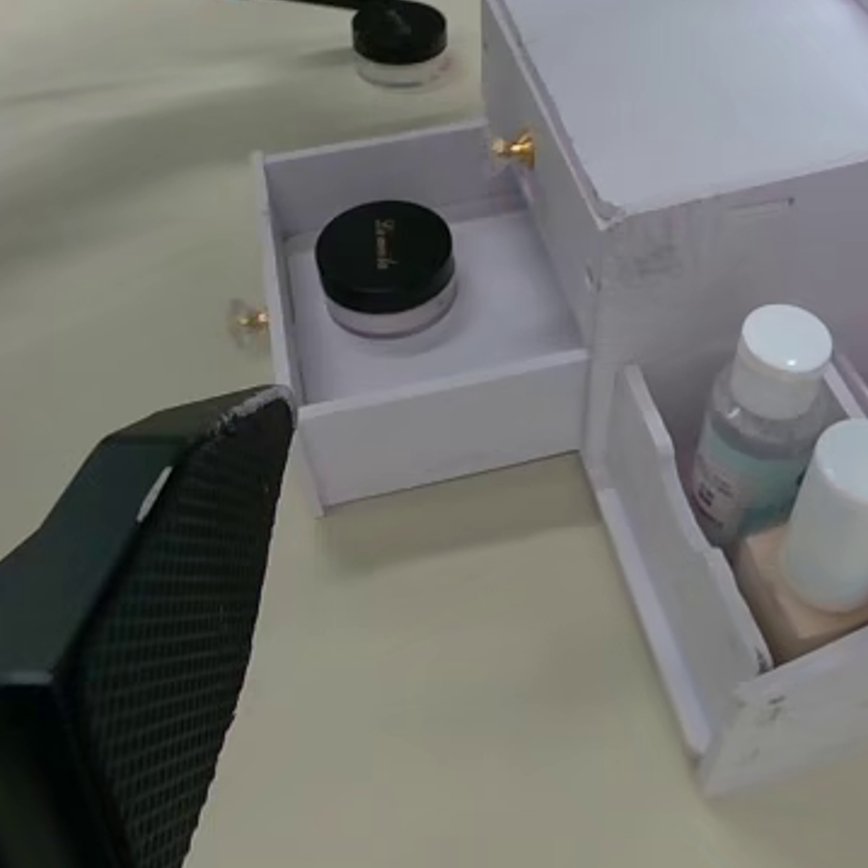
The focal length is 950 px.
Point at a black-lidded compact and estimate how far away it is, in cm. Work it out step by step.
Pixel: (385, 255)
Endpoints: (377, 202), (396, 338)
Apparent span = √((396 - 377)² + (338 - 202)²) = 137 px
True span ≈ 5.6 cm
Distance = focal length × true span / apparent span = 950 × 5.6 / 137 = 38.8 cm
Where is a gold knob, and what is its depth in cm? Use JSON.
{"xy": [518, 151], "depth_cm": 33.3}
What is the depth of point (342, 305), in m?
0.362
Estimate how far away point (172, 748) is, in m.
0.071
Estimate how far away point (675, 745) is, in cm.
28.1
